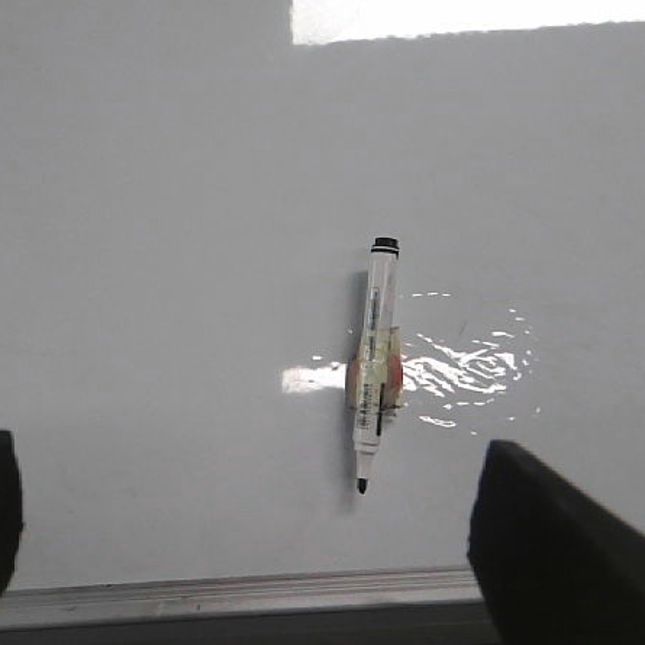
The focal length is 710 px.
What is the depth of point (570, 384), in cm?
40.9
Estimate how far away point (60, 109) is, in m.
0.432
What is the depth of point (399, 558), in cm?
39.3
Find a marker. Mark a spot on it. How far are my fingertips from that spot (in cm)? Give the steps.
Where the fingertips would meet: pixel (249, 485), depth ≈ 11.6 cm
Marker: pixel (371, 397), depth ≈ 38.4 cm
Forward = object depth - fingertip depth = 38.4 - 11.6 = 26.8 cm
Right of the fingertips ≈ 6.5 cm
Down from the fingertips ≈ 2.9 cm
Distance = √(forward² + right² + down²) = √(26.8² + 6.5² + 2.9²) = 27.7 cm
